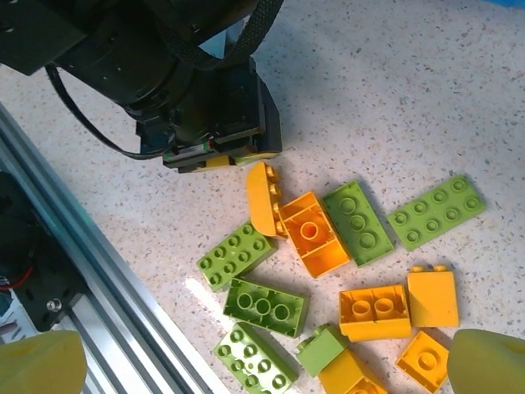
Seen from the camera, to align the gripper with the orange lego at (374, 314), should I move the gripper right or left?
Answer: Right.
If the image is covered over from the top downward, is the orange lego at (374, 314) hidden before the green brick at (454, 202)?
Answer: No.
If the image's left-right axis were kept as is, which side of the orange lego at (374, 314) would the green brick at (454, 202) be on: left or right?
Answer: Right.
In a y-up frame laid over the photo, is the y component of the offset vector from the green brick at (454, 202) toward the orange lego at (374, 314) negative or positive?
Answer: Negative.
